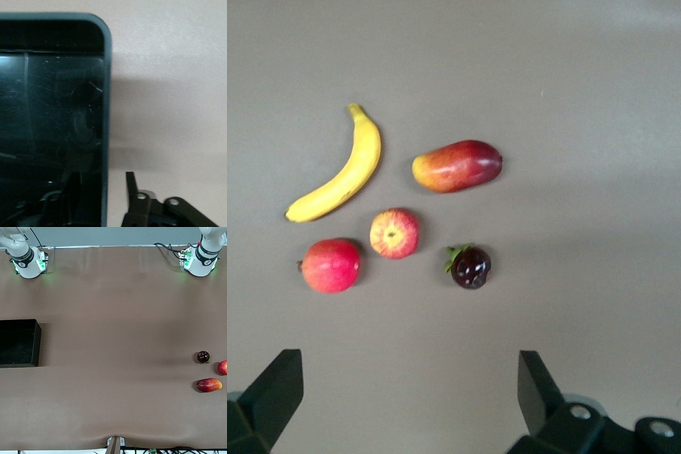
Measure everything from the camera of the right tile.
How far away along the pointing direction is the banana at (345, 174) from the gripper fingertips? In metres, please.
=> 0.355 metres
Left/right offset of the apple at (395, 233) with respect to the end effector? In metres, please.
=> 0.040 metres left
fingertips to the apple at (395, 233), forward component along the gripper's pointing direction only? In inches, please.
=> 13.0 inches
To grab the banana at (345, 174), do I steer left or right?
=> left
